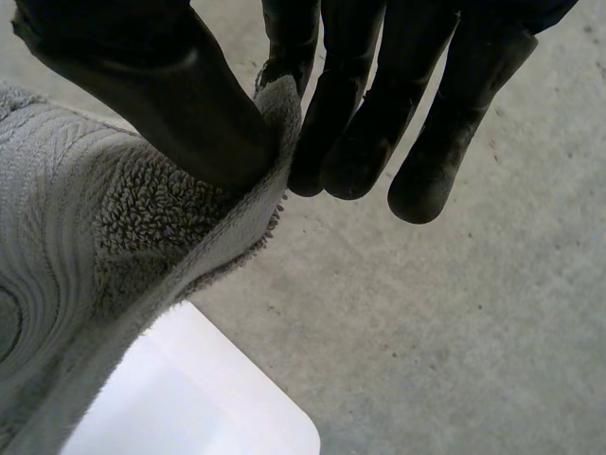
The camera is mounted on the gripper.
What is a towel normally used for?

It is used for drying or wiping things.

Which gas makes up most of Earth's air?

Nitrogen.

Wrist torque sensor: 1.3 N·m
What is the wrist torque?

The wrist torque reads 1.3 N·m.

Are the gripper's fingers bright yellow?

No, they're black.

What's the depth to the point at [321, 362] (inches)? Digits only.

28.5

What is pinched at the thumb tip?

The edge of a towel.

